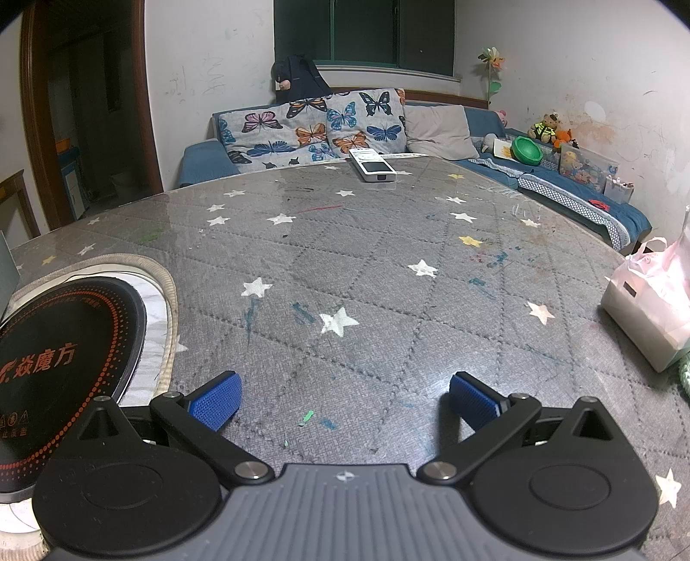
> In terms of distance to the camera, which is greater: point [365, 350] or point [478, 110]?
point [478, 110]
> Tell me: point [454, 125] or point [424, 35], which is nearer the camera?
point [454, 125]
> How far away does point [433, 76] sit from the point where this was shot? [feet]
8
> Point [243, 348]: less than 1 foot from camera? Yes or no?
yes
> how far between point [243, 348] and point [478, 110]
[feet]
9
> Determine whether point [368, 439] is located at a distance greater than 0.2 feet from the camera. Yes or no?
yes
